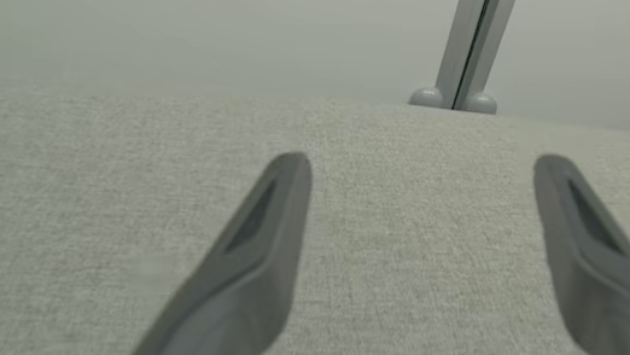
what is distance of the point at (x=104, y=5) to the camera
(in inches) 24.6
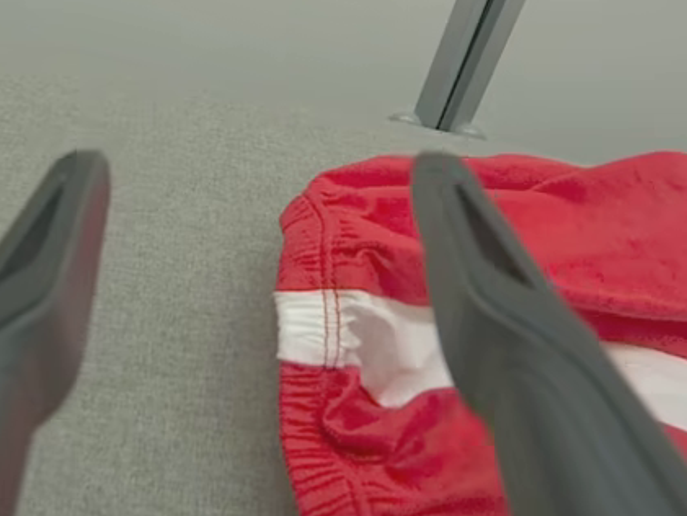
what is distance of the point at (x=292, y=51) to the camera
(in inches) 29.9
